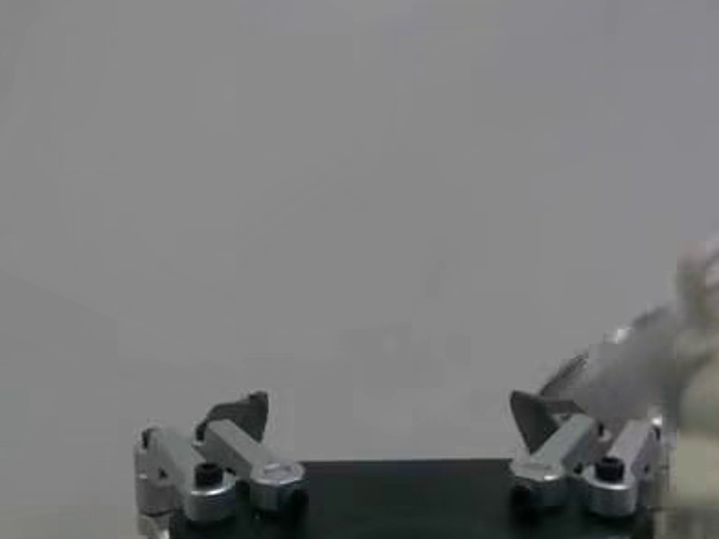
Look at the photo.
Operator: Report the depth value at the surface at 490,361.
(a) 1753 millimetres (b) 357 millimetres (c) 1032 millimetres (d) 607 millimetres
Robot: (d) 607 millimetres
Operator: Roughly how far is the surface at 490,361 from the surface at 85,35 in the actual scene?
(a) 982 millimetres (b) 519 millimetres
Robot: (b) 519 millimetres
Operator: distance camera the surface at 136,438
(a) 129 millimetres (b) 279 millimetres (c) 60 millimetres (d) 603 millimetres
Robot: (d) 603 millimetres
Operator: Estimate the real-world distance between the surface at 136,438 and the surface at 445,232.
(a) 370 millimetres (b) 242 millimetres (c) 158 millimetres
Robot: (a) 370 millimetres
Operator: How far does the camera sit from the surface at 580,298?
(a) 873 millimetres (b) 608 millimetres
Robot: (b) 608 millimetres
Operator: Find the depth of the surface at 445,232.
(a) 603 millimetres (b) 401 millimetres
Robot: (a) 603 millimetres
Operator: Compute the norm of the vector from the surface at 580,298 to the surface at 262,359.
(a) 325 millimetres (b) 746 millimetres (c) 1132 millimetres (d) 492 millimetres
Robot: (a) 325 millimetres
